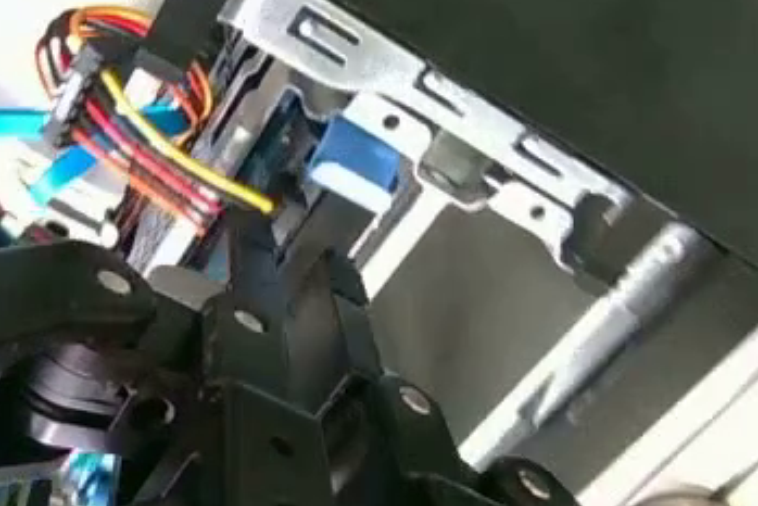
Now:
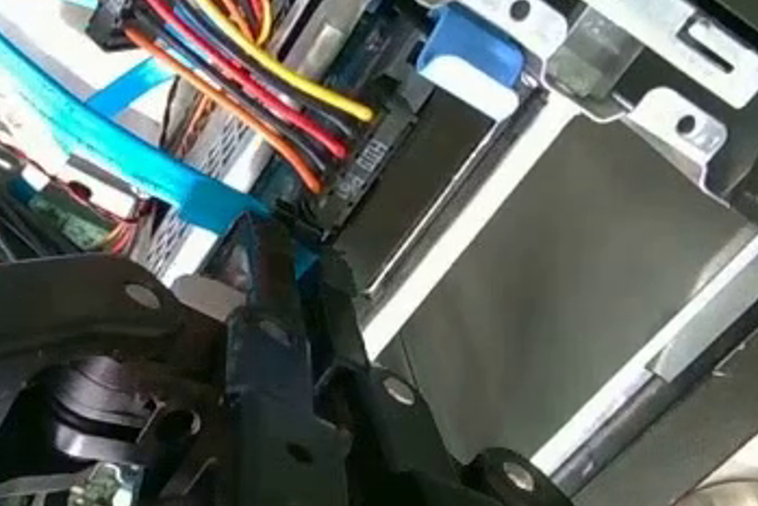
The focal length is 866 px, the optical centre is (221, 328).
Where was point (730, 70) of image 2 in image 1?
[559, 175]
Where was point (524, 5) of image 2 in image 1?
[394, 119]
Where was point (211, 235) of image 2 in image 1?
hidden
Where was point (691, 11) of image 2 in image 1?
[522, 130]
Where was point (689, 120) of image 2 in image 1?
[539, 209]
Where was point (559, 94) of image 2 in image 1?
[432, 186]
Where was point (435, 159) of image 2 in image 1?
[333, 236]
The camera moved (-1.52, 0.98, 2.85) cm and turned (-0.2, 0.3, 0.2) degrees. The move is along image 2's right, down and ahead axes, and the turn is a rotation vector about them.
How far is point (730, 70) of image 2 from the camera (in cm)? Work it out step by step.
In image 1: (559, 175)
Lens distortion: too large to triangulate
Estimated depth ≈ 12.6 cm
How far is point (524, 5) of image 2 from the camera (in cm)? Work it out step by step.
In image 1: (394, 119)
Lens distortion: small
Without the rotation = (394, 119) rotated by (0.2, -0.3, -0.2) degrees = (389, 115)
Parallax in x = 389 − 524 = -135 px
Pixels from centre = 389 − 221 = 168 px
Depth = (focal length × move right − pixels from centre × move ahead) ÷ parallax = (866 × (-1.52) − 168 × 2.85) ÷ (-135) = (-1316.32 − 478.8) ÷ (-135) = -1795.12 ÷ (-135) = 13.3 cm
